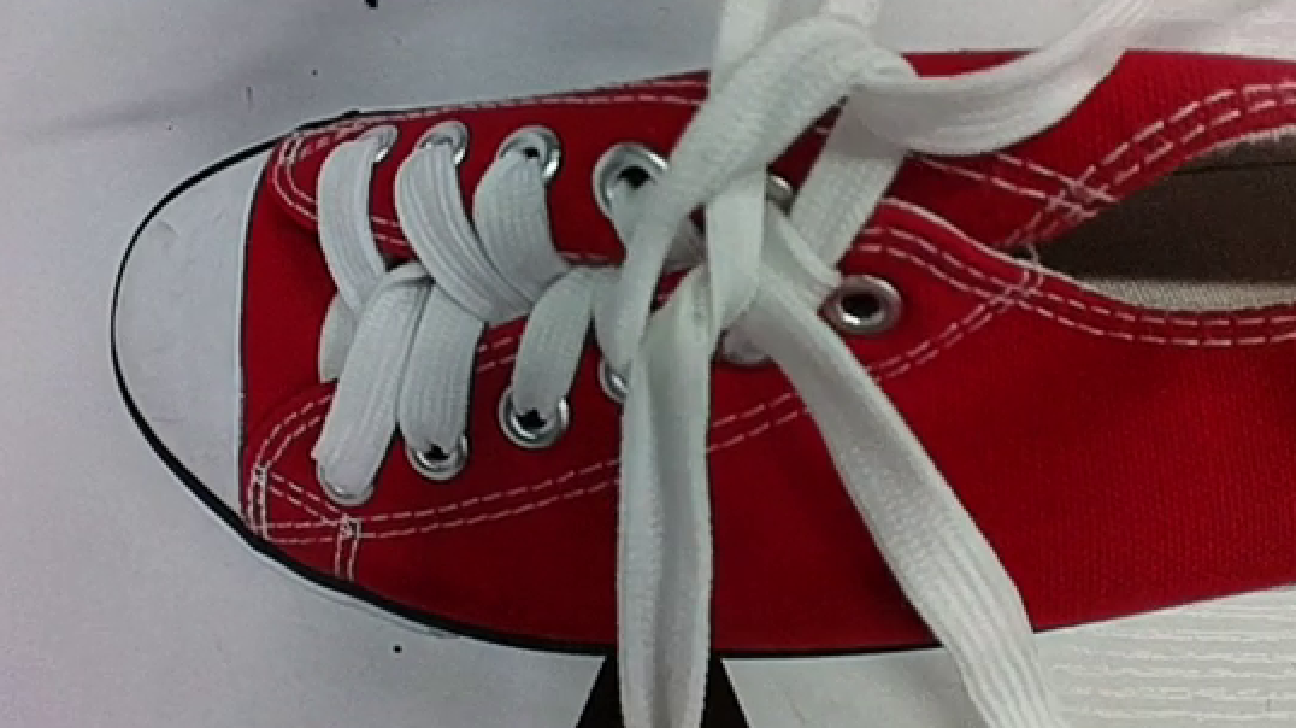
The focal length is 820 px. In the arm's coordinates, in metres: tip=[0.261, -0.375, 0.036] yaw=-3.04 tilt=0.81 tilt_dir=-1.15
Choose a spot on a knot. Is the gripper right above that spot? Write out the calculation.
Knot: at (752, 215)
Spot straight below the gripper: (739, 639)
Error right in the image ≈ 0.017 m
Error up in the image ≈ 0.050 m
Image right, in the arm's axes = (cos(yaw), sin(yaw)) = (cos(-3.04), sin(-3.04)) = (-0.995, -0.101)
Image up, in the arm's axes = (-sin(yaw), cos(yaw)) = (0.101, -0.995)
Move = error right * image right + error up * image up = 0.017 * (-0.995, -0.101) + 0.050 * (0.101, -0.995) = (-0.012, -0.051) m
New position = tip + move = (0.261, -0.375) + (-0.012, -0.051) = (0.249, -0.426) m
Distance to move = sqrt((-0.012)^2 + (-0.051)^2) = 0.052 m
Lined up (within 0.02 m)? 0.052 >= 0.02, so no
